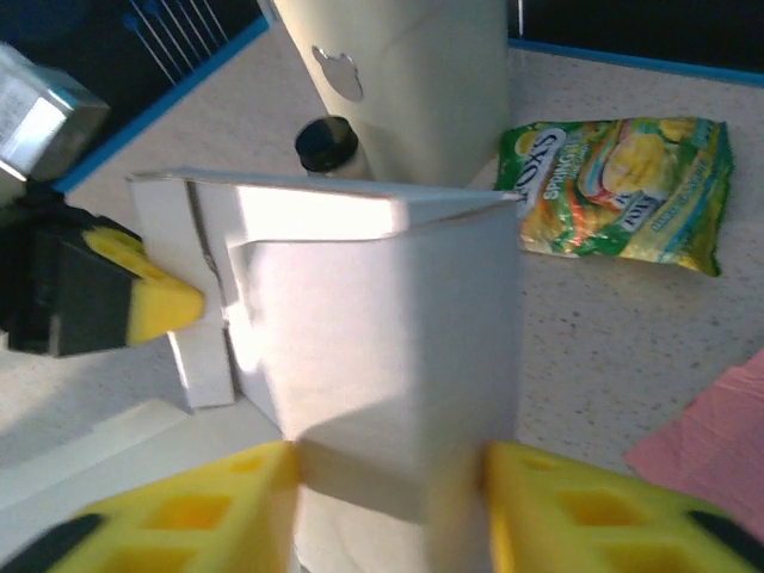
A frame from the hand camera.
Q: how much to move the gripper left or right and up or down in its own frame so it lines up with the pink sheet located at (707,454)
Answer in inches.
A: 6.3 in right; 4.0 in down.
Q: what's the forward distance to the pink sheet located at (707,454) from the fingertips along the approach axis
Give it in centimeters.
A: 10.3 cm.
